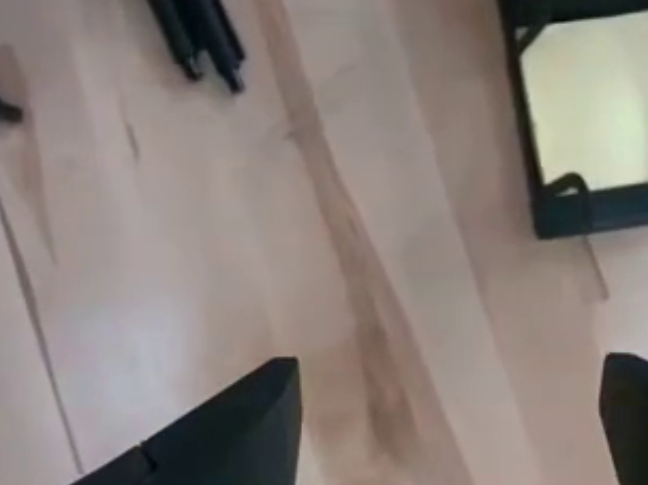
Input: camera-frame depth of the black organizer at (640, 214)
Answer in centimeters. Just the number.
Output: 29.3
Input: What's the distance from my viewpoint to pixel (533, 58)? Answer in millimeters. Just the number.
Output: 304
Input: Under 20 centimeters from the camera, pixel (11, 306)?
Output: no
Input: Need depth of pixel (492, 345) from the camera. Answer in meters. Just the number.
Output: 0.293
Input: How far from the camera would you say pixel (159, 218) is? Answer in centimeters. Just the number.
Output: 29.0
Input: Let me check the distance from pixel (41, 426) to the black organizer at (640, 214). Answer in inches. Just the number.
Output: 10.2
